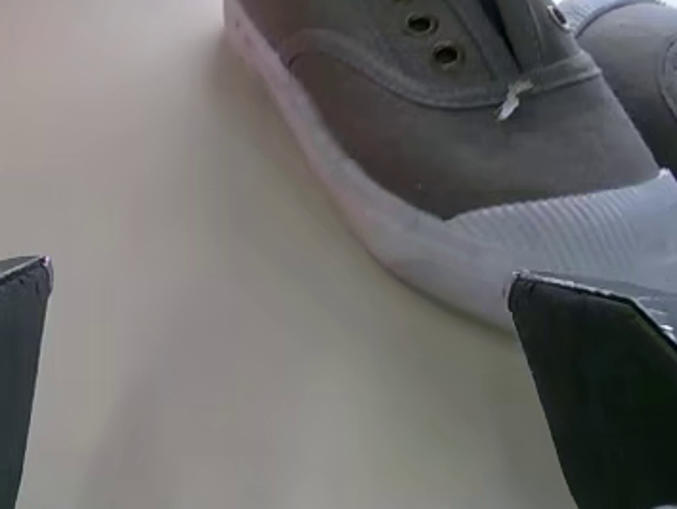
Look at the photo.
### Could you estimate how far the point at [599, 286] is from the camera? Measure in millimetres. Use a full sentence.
The distance between the lens and the point at [599, 286] is 88 mm.

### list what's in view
Two shoes, two gripper fingers, a pale surface

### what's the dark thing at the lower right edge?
It's one of the gripper's fingers.

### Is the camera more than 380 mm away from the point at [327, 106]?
Nope.

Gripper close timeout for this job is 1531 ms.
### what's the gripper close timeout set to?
The gripper close timeout is 1531 ms.

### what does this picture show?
A wrist camera view of a grey canvas shoe with a white rubber sole on a pale surface, with part of another shoe beside it and dark gripper fingers at the left and right edges.

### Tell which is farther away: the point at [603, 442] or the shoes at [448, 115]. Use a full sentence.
Between the point at [603, 442] and the shoes at [448, 115], the greater distance from the camera belongs to the shoes at [448, 115].

